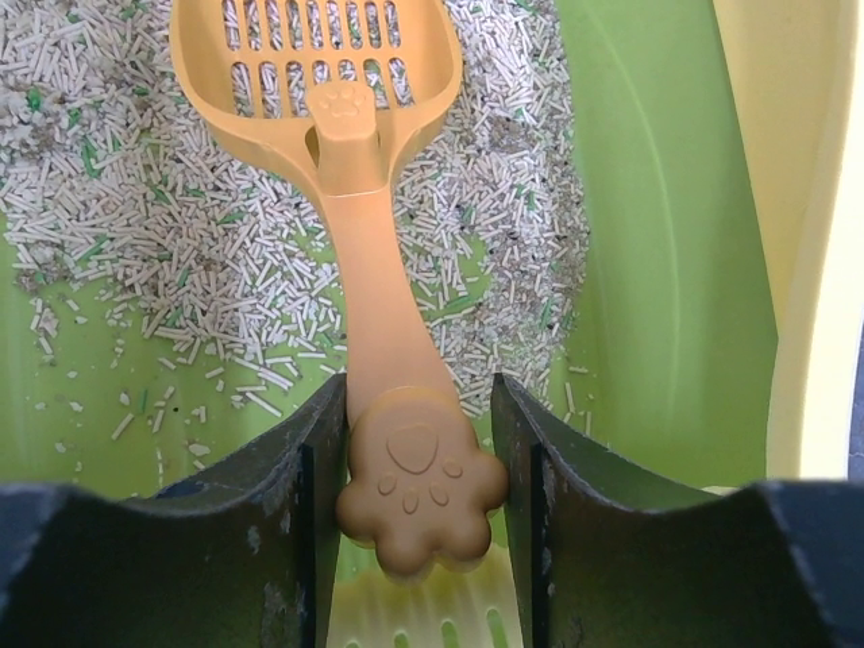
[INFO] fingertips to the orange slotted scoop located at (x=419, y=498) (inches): 1.6
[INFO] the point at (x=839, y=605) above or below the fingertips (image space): below
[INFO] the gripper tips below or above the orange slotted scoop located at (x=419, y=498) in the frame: above
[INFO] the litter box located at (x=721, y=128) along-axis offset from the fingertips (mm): 77
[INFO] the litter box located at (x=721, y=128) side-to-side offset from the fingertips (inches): right 3.9
